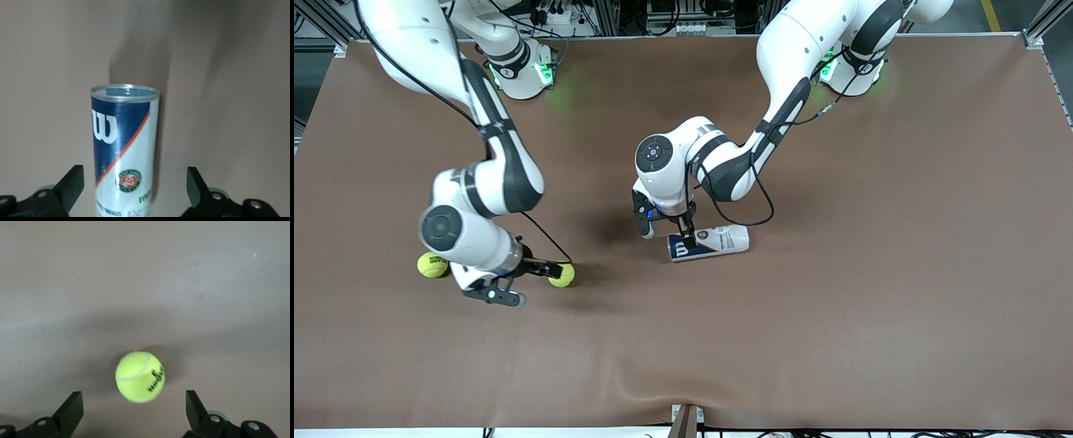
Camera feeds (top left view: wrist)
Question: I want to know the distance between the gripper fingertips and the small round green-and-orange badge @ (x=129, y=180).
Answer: approx 27 mm

